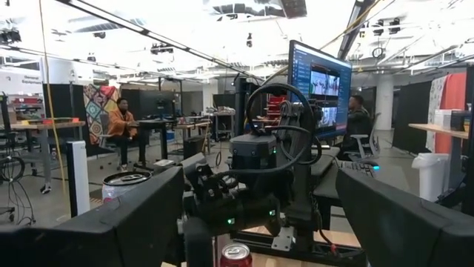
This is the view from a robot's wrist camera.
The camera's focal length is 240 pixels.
1. What distance separates the red can from the camera, in millimeters?
460 millimeters
2. The red can, relative to the gripper: left side or right side?
left
3. vertical offset, wrist-cam image, gripper line to the red can
(Unit: millimeters)
down by 320 millimeters
